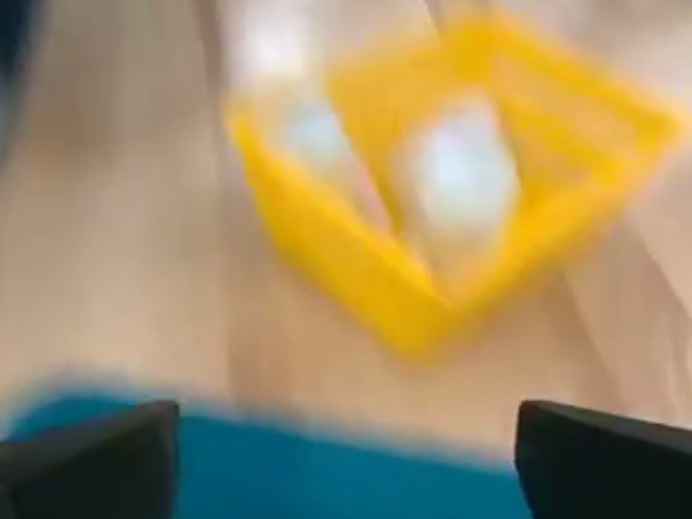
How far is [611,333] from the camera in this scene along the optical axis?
291 millimetres

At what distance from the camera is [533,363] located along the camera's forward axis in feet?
0.907

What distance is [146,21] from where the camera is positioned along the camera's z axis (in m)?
0.425

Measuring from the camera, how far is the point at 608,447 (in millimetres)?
82

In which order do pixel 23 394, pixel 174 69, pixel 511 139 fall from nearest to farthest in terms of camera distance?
pixel 23 394, pixel 511 139, pixel 174 69

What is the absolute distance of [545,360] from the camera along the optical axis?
27.8 centimetres

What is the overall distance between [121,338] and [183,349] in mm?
23

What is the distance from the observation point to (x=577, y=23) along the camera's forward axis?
479 mm

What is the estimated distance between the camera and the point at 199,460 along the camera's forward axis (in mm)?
181

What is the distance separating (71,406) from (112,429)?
88 millimetres

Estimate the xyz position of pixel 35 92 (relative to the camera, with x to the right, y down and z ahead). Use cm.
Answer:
(-15.8, -8.5, 36.7)

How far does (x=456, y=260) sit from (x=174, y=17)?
25.8 cm

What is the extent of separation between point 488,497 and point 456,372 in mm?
92

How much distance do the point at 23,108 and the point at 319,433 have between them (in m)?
0.268

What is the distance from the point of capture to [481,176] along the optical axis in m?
0.269

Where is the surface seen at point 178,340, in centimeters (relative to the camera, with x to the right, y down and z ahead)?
(-6.2, 3.0, 26.6)

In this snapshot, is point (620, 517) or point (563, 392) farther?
point (563, 392)

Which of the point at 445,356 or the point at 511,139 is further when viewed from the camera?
the point at 511,139

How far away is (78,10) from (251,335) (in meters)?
0.263

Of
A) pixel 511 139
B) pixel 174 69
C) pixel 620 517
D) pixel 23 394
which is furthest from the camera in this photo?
pixel 174 69

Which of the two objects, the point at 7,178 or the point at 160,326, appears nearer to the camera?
the point at 160,326

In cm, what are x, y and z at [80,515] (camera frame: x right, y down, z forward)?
(-2.7, 2.6, 7.1)

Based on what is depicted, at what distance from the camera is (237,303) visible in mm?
282
